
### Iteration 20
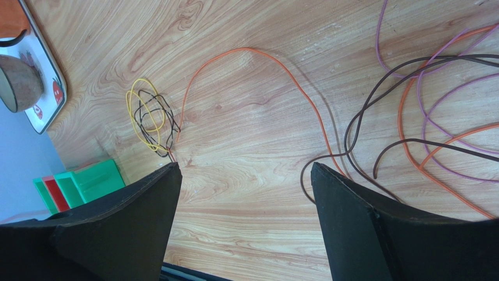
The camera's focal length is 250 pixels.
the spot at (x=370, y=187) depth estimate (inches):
8
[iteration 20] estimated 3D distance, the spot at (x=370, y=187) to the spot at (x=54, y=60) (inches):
23
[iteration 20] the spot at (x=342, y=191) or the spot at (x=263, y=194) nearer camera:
spot at (x=342, y=191)

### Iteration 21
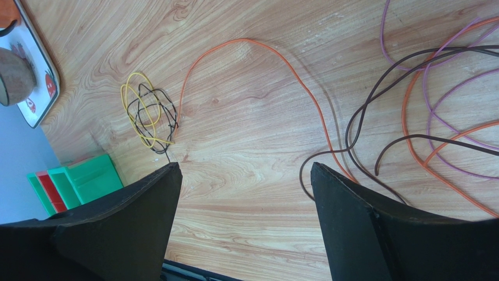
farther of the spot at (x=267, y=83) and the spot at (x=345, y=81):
spot at (x=267, y=83)
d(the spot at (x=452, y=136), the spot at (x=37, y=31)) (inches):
26
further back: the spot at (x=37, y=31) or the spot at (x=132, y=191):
spot at (x=37, y=31)
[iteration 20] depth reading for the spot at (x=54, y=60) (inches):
19

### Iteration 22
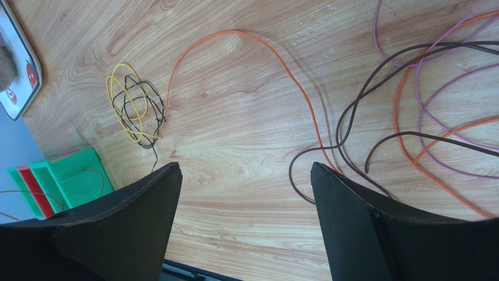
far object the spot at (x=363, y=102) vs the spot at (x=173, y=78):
spot at (x=173, y=78)
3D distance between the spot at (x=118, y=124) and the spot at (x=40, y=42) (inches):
9
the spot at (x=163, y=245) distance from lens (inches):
5
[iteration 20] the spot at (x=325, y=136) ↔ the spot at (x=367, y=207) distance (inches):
6

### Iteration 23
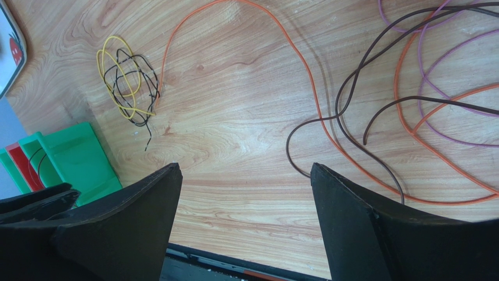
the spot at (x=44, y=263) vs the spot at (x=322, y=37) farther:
spot at (x=322, y=37)
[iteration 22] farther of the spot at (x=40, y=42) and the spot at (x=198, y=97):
spot at (x=40, y=42)
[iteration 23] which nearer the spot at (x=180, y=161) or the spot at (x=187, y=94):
spot at (x=187, y=94)
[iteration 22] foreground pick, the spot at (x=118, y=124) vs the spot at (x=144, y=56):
spot at (x=144, y=56)
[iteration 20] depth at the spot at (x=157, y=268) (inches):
4
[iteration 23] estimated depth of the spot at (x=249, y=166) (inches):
11
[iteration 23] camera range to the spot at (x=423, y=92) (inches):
6
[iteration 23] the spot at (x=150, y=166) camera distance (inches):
15
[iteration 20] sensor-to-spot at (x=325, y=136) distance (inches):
9
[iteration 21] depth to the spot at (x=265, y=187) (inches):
11
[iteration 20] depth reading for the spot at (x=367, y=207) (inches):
3
